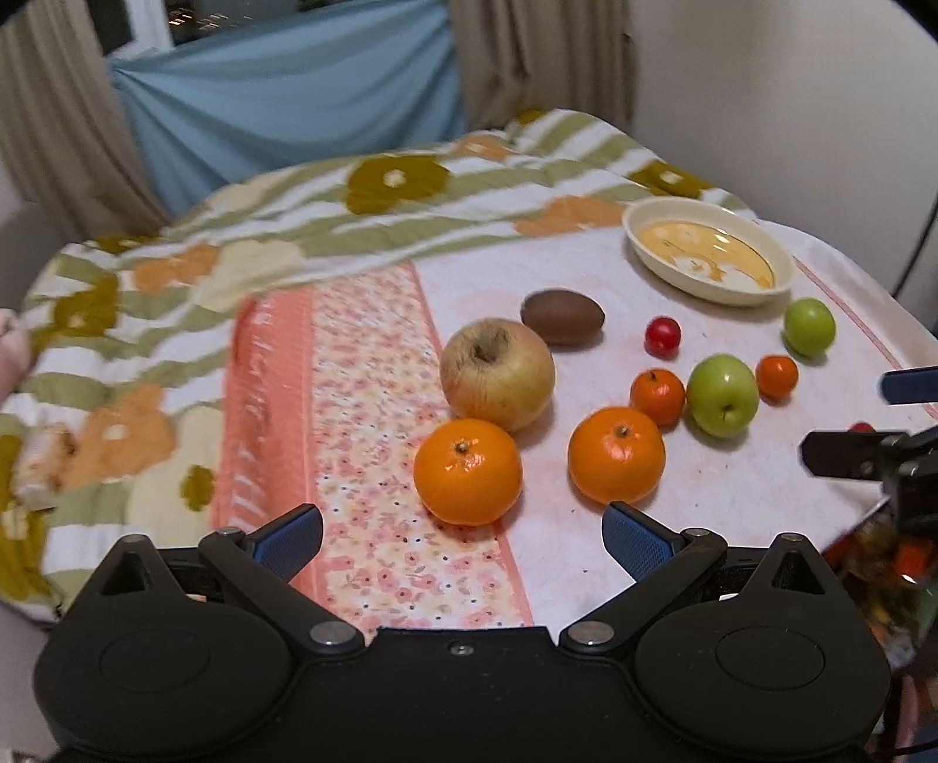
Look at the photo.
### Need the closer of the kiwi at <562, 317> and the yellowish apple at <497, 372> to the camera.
yellowish apple

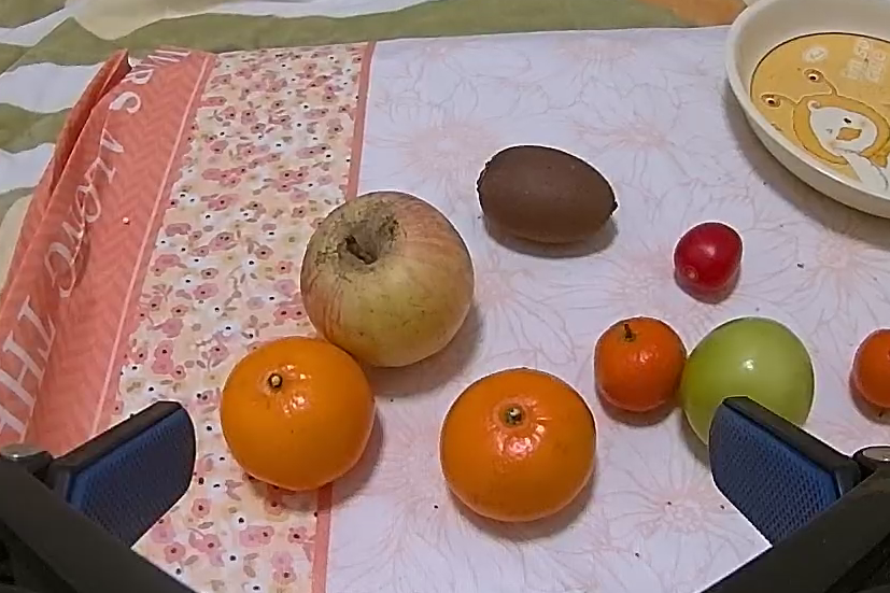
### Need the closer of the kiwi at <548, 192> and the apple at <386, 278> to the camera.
apple

